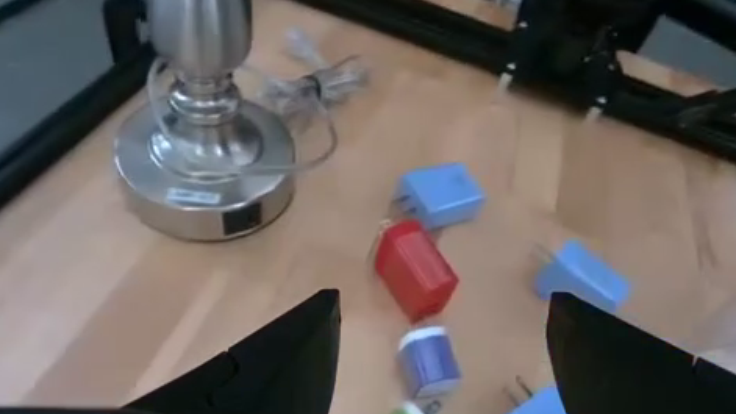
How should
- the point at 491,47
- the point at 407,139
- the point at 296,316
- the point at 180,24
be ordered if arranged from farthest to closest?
the point at 491,47 → the point at 407,139 → the point at 180,24 → the point at 296,316

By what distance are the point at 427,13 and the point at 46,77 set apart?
158.6cm

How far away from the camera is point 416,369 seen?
30.5 cm

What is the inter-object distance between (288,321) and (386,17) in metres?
0.557

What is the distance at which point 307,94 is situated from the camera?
44.7 cm

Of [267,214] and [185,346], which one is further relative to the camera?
[267,214]

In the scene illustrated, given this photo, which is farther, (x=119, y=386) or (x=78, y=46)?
(x=78, y=46)

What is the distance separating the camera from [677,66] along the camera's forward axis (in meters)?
0.742

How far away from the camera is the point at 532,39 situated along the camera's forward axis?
58.5 cm

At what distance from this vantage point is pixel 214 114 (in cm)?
34.1

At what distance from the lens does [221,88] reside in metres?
0.333

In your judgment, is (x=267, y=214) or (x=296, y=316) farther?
(x=267, y=214)

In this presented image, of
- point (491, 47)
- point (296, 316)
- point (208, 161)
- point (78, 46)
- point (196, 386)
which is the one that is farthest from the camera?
point (78, 46)

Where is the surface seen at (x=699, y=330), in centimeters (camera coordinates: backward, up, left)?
(-39.3, -10.1, -27.1)

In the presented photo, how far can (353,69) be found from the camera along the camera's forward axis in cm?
50.4

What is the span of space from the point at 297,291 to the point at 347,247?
5.4 centimetres

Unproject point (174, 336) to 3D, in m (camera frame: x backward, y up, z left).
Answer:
(-0.316, -0.080, 0.119)

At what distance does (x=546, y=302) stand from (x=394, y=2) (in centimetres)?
40.8

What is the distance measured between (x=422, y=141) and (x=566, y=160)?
0.500 feet

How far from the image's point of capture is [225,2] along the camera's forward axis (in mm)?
287

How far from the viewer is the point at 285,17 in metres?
0.576

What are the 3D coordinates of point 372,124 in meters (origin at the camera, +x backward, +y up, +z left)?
(-0.484, 0.078, -0.005)

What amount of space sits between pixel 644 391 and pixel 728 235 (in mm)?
520
